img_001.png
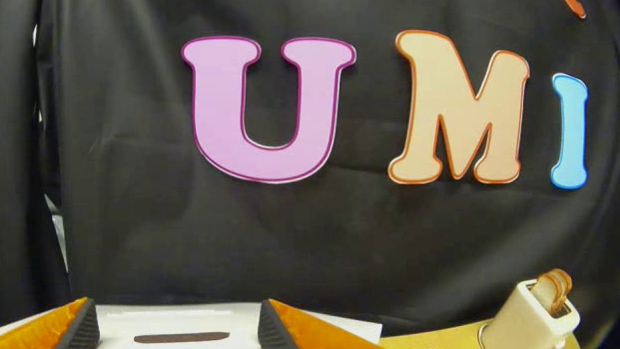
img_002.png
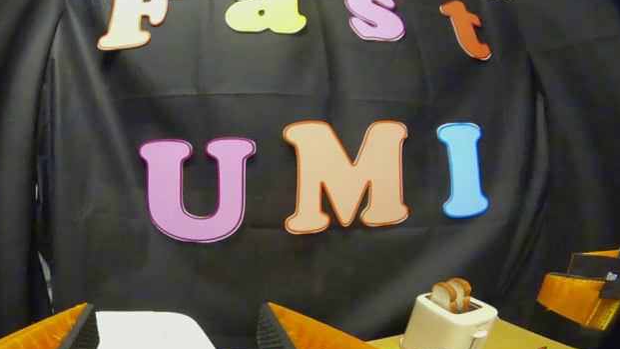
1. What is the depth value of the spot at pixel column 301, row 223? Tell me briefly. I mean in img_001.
Maybe 59.1 cm.
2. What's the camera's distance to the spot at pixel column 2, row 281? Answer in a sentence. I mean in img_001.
I'd estimate 33.0 cm.
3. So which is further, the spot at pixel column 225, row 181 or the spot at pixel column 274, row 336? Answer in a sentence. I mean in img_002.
The spot at pixel column 225, row 181 is more distant.
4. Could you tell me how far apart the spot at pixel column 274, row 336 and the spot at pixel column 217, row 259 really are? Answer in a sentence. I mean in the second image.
I get 66.3 cm.
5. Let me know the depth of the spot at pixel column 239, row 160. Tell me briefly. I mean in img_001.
Roughly 55.8 cm.
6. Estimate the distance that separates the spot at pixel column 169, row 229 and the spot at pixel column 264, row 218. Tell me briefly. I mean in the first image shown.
18.7 cm
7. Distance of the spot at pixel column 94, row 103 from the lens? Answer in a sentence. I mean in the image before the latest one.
The depth is 47.2 cm.
